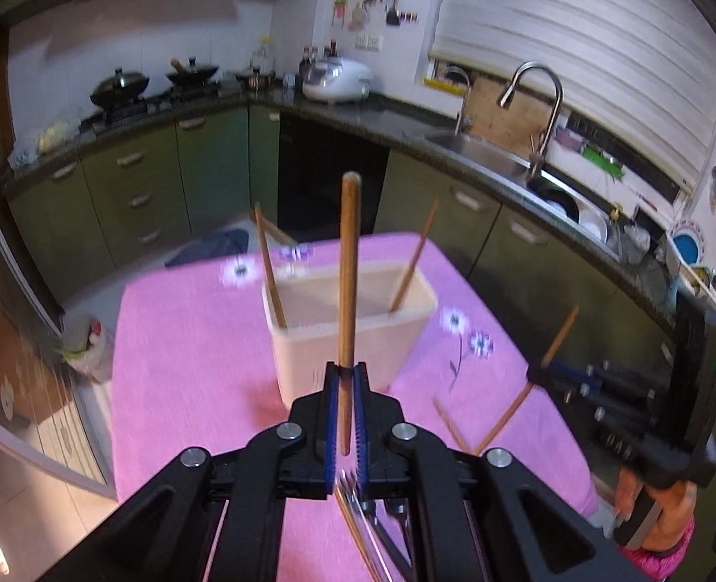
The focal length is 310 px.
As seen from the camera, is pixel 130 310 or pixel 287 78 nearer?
pixel 130 310

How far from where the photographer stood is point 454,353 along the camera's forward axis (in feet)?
1.384

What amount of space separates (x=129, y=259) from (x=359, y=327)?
62.03 inches

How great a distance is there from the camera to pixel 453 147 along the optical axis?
949 mm

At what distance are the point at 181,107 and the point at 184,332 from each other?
1245mm

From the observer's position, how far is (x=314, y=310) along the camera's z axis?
0.943ft

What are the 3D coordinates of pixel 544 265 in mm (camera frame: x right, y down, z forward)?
(521, -73, 738)

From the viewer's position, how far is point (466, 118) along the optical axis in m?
1.099

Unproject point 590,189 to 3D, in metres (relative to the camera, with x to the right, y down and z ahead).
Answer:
(0.961, -0.421, 0.935)

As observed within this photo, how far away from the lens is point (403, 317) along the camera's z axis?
245mm

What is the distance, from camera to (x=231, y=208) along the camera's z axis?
1629mm

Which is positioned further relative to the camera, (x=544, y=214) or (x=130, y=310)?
(x=544, y=214)

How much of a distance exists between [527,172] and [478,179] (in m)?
0.362

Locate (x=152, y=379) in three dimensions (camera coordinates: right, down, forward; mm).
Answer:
(-260, 111, 311)

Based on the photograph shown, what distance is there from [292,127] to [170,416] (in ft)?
3.999

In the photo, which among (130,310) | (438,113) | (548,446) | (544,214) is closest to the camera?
(548,446)

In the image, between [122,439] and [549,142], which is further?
[549,142]

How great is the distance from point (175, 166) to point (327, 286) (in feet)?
4.505

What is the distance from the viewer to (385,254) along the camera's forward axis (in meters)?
0.558

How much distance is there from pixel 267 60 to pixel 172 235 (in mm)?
1323

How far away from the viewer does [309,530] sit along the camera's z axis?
0.232 metres

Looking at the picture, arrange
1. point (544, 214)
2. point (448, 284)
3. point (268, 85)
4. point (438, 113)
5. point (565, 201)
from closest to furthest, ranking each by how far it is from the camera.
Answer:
1. point (448, 284)
2. point (544, 214)
3. point (565, 201)
4. point (438, 113)
5. point (268, 85)

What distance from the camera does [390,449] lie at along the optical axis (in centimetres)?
7.7
